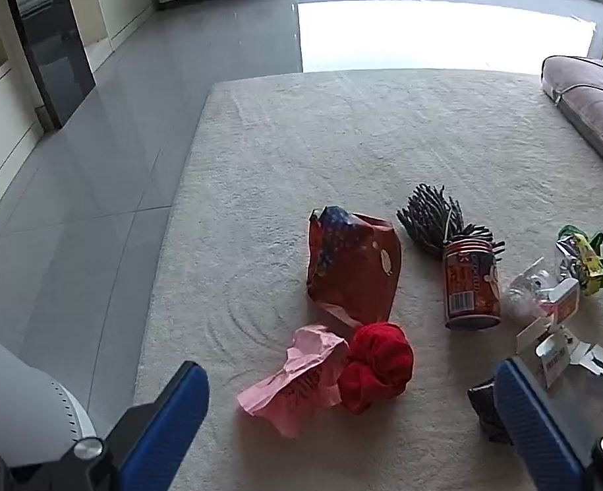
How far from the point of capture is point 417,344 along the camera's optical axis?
0.43 metres

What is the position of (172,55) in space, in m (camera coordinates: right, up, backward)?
(-0.422, 0.595, -1.139)

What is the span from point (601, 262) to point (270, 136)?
576mm

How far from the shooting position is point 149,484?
0.08 metres

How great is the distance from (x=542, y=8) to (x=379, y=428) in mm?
1971

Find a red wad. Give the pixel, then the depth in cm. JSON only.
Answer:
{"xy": [375, 365], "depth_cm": 35.0}

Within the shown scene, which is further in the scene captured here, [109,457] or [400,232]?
[400,232]

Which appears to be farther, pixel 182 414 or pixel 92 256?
pixel 92 256

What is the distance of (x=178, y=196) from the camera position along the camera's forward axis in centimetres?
63.8

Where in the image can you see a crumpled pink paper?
(293, 385)

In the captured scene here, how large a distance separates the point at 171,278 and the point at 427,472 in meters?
0.40

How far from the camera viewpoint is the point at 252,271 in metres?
0.52

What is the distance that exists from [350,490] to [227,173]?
1.677 ft

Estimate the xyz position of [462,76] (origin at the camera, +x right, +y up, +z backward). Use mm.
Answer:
(369, 406, -845)

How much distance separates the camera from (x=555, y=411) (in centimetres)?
7.4

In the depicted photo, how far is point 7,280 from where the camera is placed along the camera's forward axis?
0.58 m

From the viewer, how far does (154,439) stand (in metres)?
0.08

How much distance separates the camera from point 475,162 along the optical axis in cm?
62.6

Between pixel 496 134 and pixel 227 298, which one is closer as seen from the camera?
pixel 227 298
